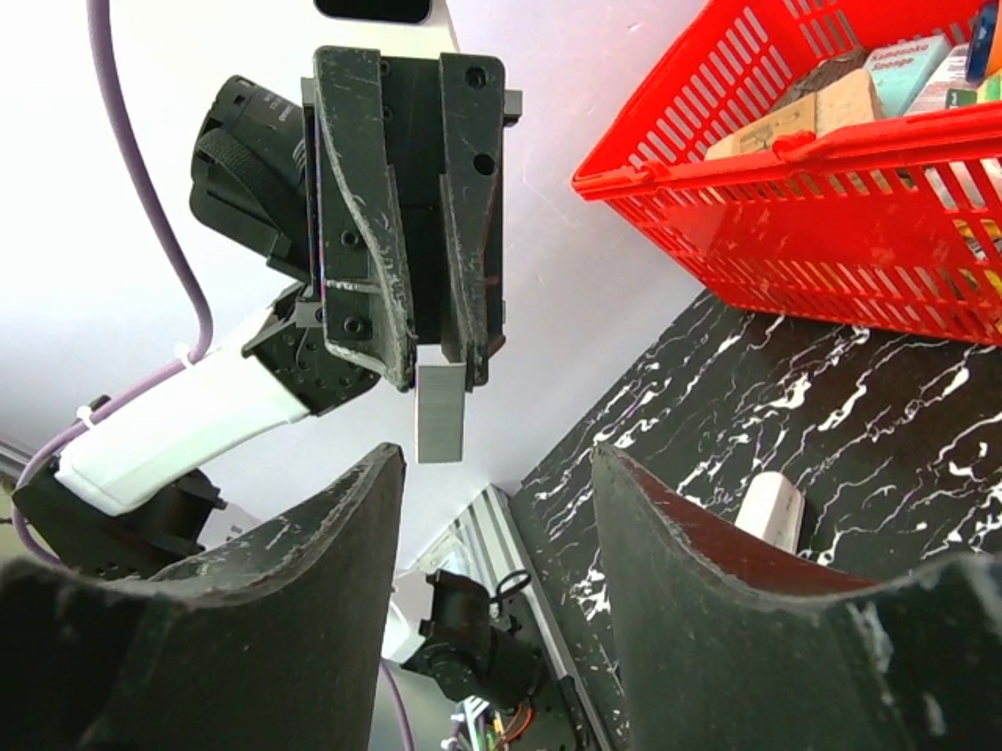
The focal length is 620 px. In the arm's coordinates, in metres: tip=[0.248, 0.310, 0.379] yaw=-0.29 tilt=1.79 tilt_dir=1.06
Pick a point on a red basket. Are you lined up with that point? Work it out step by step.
Red basket: pixel (830, 227)
Spot straight below the gripper: below the image
Offset right in the image ~ 0.138 m
Offset up in the image ~ 0.305 m
Image right, in the arm's axes = (cos(yaw), sin(yaw)) = (cos(-0.29), sin(-0.29)) = (0.958, -0.286)
Image up, in the arm's axes = (-sin(yaw), cos(yaw)) = (0.286, 0.958)
Move = offset right * image right + offset up * image up = 0.138 * (0.958, -0.286) + 0.305 * (0.286, 0.958) = (0.219, 0.253) m
New position = tip + move = (0.248, 0.310) + (0.219, 0.253) = (0.467, 0.563) m
Distance to move = sqrt(0.219**2 + 0.253**2) = 0.335 m
Lined up (within 0.02 m)? 0.335 >= 0.02, so no
